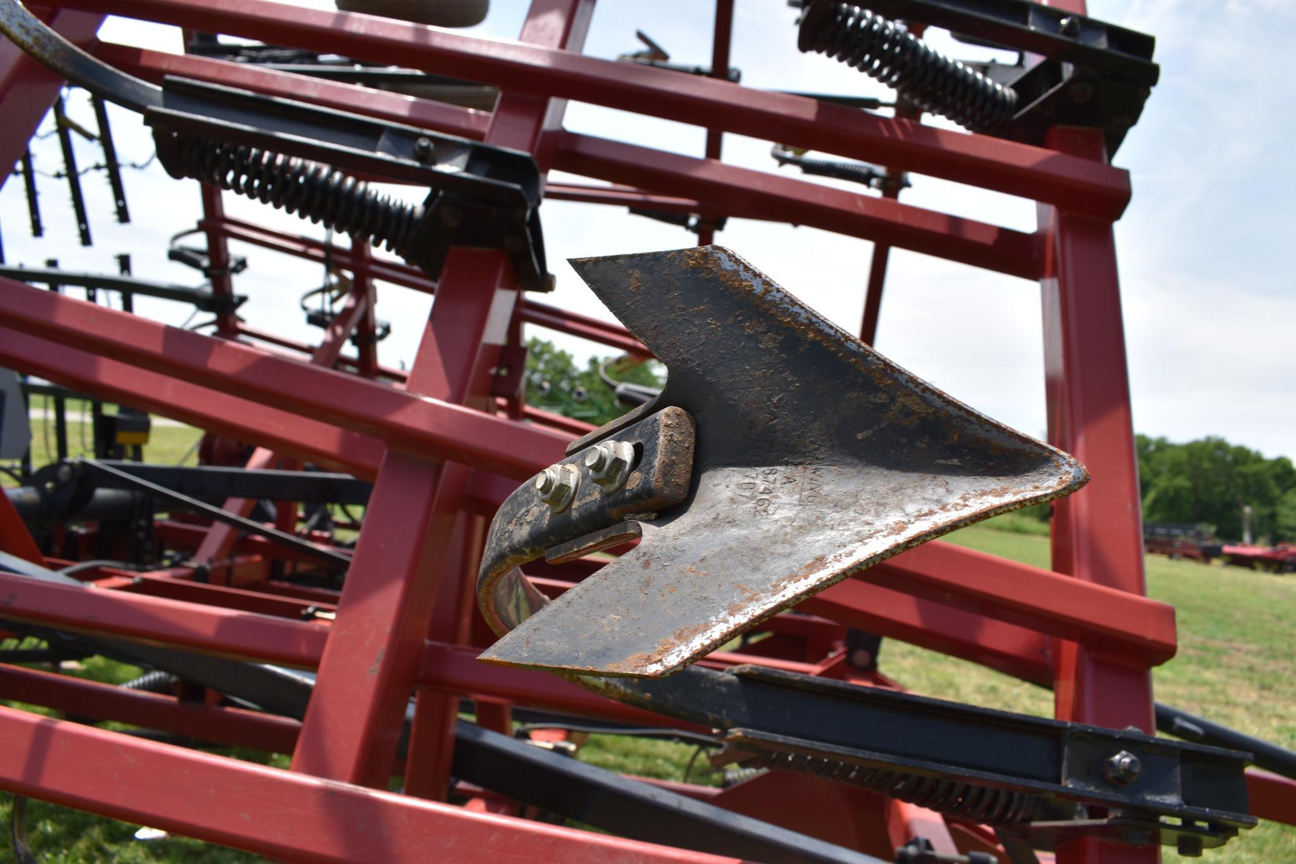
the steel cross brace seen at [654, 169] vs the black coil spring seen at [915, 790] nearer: black coil spring
